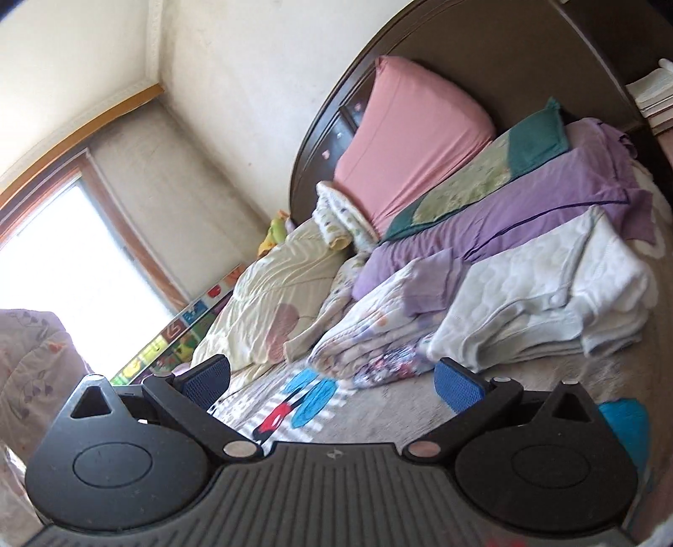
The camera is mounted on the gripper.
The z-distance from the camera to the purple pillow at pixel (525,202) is 339 mm.
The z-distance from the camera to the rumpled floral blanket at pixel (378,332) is 367 mm.
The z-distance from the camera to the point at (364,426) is 332 mm.
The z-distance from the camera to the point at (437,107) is 610 mm.
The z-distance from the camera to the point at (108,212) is 1638 mm.
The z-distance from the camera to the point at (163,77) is 1625 mm.
